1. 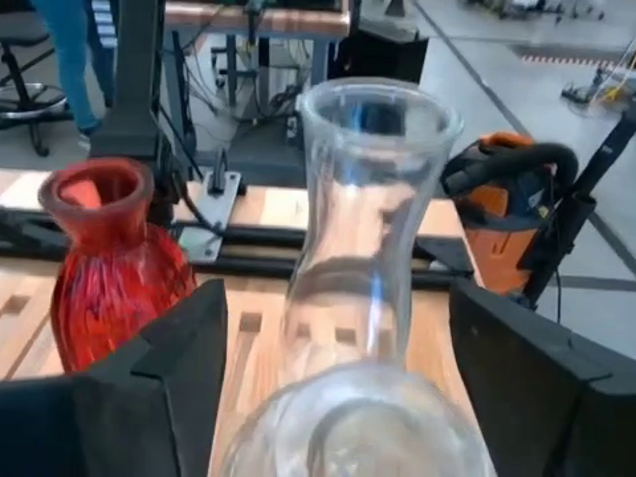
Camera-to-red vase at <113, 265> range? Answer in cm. 15.1 centimetres
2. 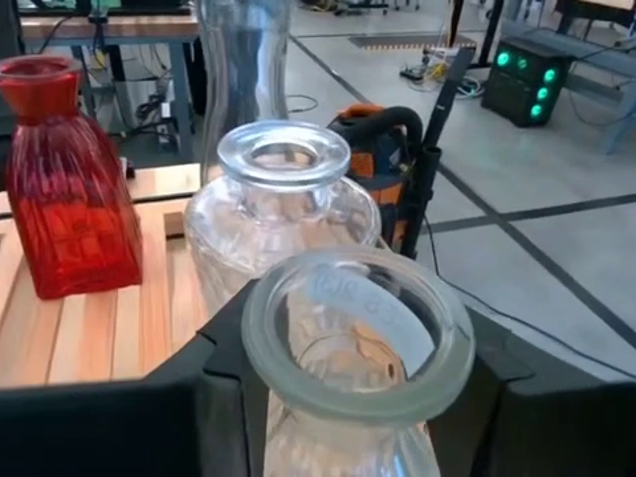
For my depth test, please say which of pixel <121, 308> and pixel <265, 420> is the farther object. Pixel <121, 308>
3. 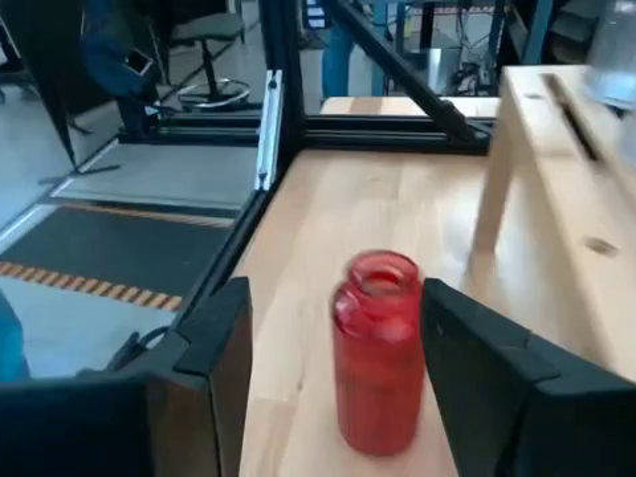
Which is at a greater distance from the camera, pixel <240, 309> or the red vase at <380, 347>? The red vase at <380, 347>
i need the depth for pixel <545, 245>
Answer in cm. 18.7 centimetres
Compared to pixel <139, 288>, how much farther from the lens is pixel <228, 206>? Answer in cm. 40.8 centimetres
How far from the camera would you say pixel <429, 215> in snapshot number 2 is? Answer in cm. 210.8 centimetres
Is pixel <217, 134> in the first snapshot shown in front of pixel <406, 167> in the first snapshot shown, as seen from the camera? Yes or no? No
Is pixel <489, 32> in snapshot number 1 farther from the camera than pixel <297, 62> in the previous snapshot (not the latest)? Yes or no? Yes
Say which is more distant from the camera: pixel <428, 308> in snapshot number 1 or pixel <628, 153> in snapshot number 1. Pixel <628, 153> in snapshot number 1
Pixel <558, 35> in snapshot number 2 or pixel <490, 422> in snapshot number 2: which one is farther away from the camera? Pixel <558, 35> in snapshot number 2
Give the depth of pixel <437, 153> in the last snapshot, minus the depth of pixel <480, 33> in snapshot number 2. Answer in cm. -367.9 centimetres
